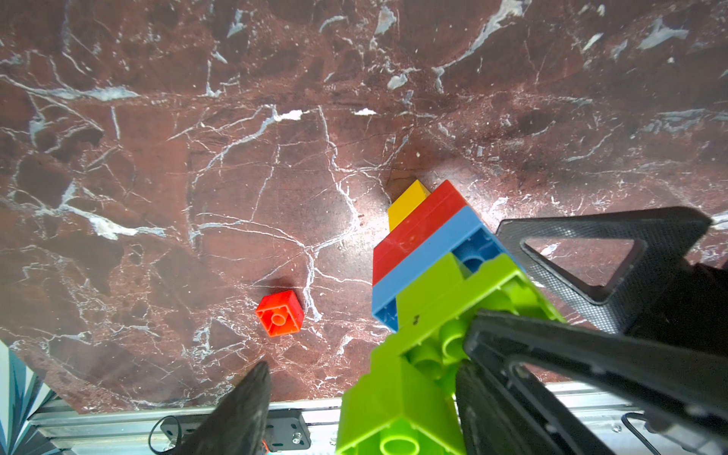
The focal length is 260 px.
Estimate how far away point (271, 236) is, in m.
0.22
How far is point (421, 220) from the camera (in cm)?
14.4
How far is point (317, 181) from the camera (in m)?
0.20
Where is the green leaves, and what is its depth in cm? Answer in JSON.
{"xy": [398, 394], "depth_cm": 8.2}
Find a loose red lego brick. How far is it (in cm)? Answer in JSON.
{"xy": [280, 314], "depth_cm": 23.2}
